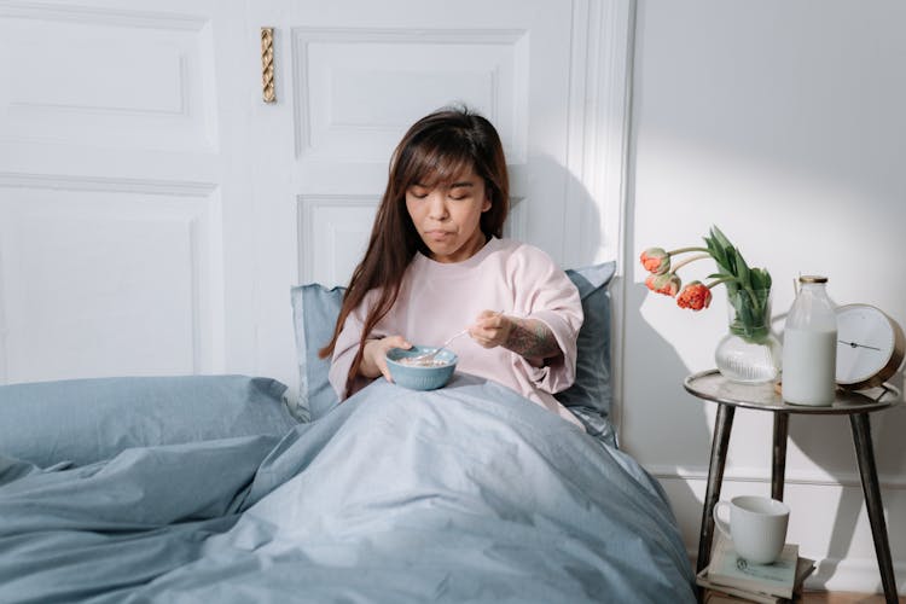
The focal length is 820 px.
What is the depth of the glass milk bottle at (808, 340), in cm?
163.6
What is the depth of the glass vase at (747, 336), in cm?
176.4
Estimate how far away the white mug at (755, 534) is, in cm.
159.6
